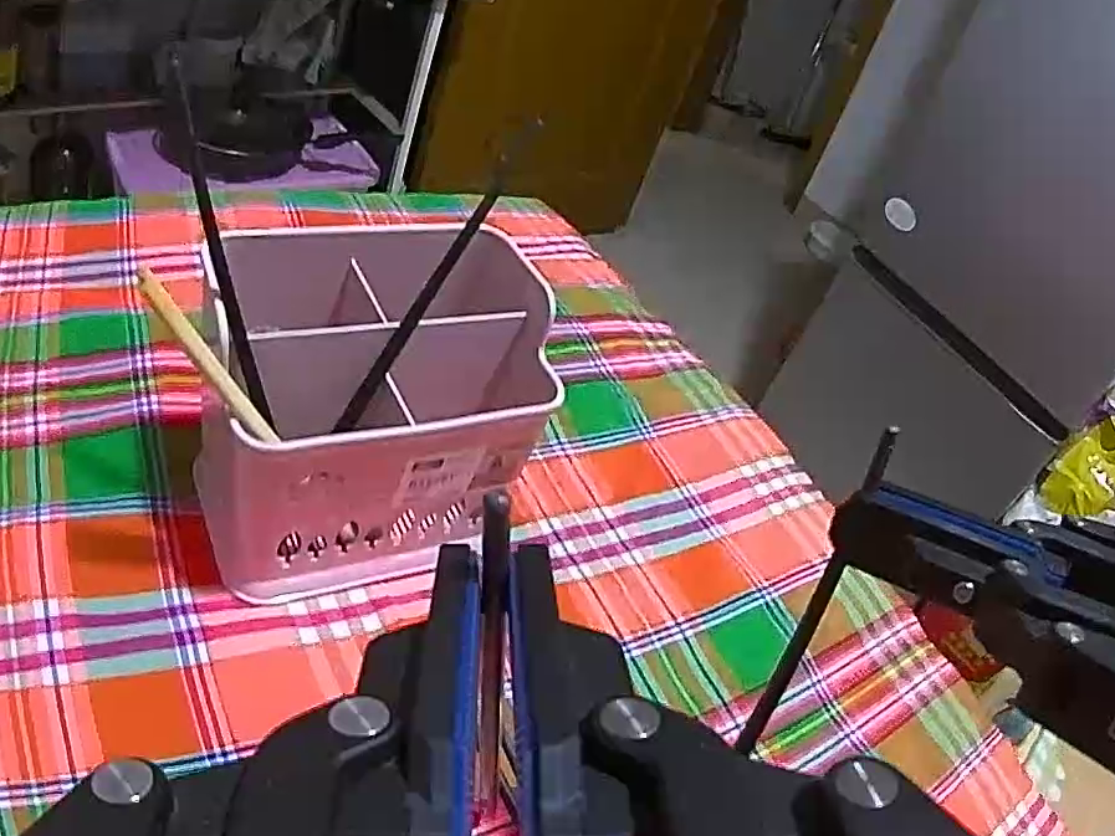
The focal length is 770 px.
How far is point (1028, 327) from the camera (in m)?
0.961
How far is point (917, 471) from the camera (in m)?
1.154
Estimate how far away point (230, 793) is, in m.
0.068
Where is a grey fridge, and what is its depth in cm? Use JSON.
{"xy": [1104, 103], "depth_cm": 79.2}
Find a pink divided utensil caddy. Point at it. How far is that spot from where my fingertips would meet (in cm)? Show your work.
Where the fingertips would meet: at (497, 568), depth ≈ 13.1 cm
Pink divided utensil caddy: at (310, 512), depth ≈ 31.6 cm
Ahead = object depth − fingertip depth = 31.6 − 13.1 = 18.5 cm
Right of the fingertips ≈ -8.0 cm
Down from the fingertips ≈ 2.6 cm
Total distance = √(ahead² + right² + down²) = √(18.5² + (-8.0)² + 2.6²) = 20.3 cm
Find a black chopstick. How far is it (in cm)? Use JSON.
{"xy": [247, 360], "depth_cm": 29.4}
